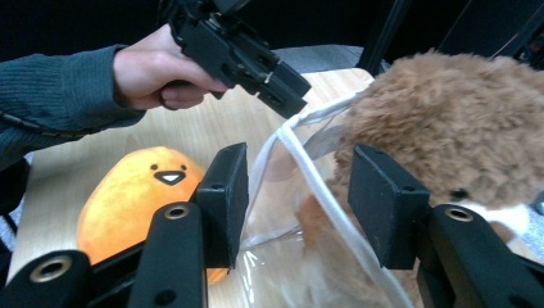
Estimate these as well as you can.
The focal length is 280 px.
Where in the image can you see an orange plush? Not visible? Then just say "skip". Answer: (140,193)
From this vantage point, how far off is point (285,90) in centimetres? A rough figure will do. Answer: The depth is 24 centimeters.
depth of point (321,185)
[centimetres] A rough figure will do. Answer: Its depth is about 14 centimeters.
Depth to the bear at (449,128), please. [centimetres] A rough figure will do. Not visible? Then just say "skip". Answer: Estimated at 15 centimeters.
